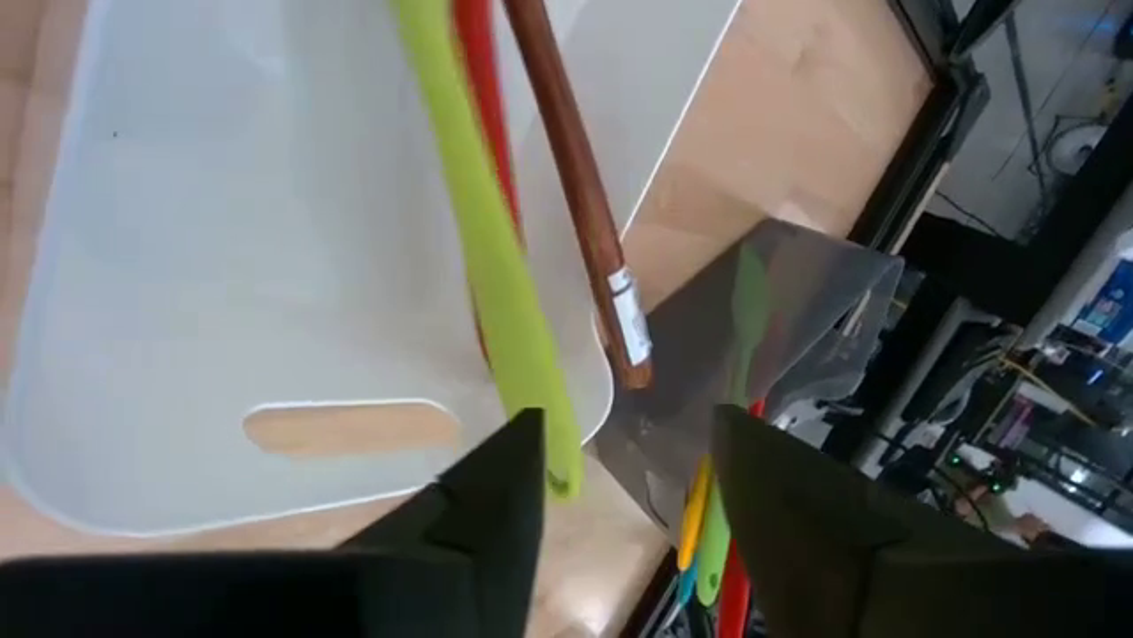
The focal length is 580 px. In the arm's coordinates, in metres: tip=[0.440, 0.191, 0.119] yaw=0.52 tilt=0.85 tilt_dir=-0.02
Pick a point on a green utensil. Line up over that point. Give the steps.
Green utensil: at (487, 233)
Going straight down, the gripper lands at: (340, 206)
Error right in the picture ~ 0.011 m
Error up in the picture ~ 0.013 m, ignoring height (the point only appears below the landing spot because of the viewpoint)
Picture right, in the arm's axes = (cos(yaw), sin(yaw)) = (cos(0.52), sin(0.52)) = (0.868, 0.497)
Picture up, in the arm's axes = (-sin(yaw), cos(yaw)) = (-0.497, 0.868)
Move = error right * picture right + error up * picture up = 0.011 * (0.868, 0.497) + 0.013 * (-0.497, 0.868) = (0.003, 0.017) m
New position = tip + move = (0.440, 0.191) + (0.003, 0.017) = (0.443, 0.208) m
Distance to move = sqrt(0.003**2 + 0.017**2) = 0.017 m
Lined up before moving (within 0.02 m)? 0.017 < 0.02, so yes
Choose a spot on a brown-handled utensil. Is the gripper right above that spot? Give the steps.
Brown-handled utensil: at (576, 169)
Going straight down, the gripper lands at: (340, 206)
Error right in the picture ~ 0.045 m
Error up in the picture ~ 0.016 m
Picture right, in the arm's axes = (cos(yaw), sin(yaw)) = (cos(0.52), sin(0.52)) = (0.868, 0.497)
Picture up, in the arm's axes = (-sin(yaw), cos(yaw)) = (-0.497, 0.868)
Move = error right * picture right + error up * picture up = 0.045 * (0.868, 0.497) + 0.016 * (-0.497, 0.868) = (0.031, 0.036) m
New position = tip + move = (0.440, 0.191) + (0.031, 0.036) = (0.471, 0.227) m
Distance to move = sqrt(0.031**2 + 0.036**2) = 0.048 m
Lined up (within 0.02 m)? 0.048 >= 0.02, so no
